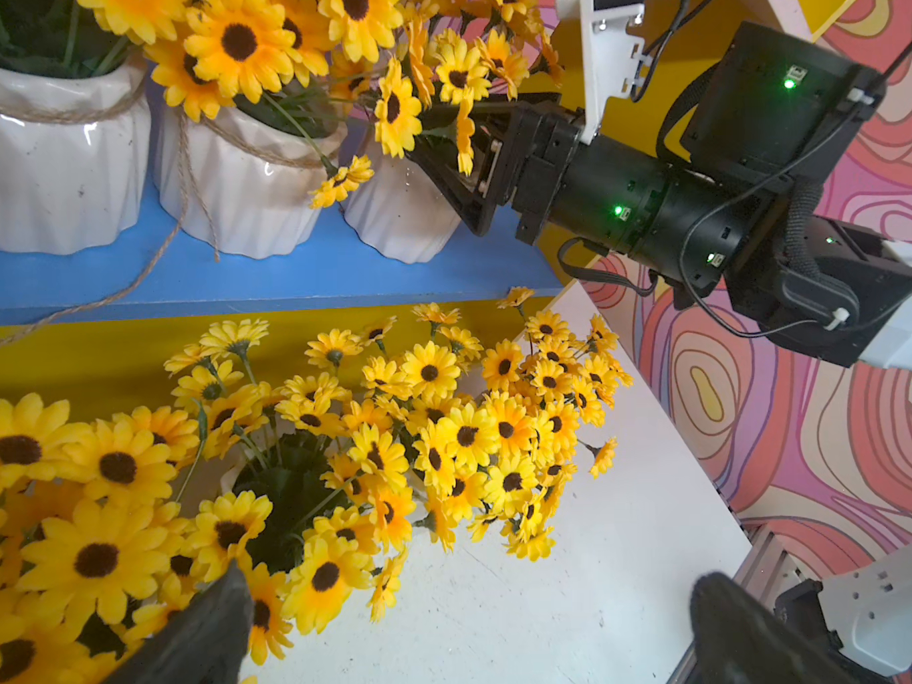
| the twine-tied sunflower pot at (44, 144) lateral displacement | Left by 16.0 cm. |
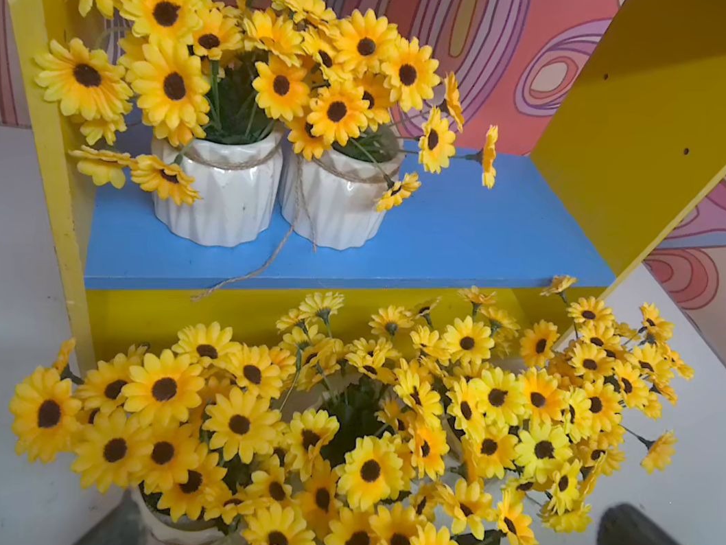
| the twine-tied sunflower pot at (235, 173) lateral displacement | Left by 8.7 cm. |
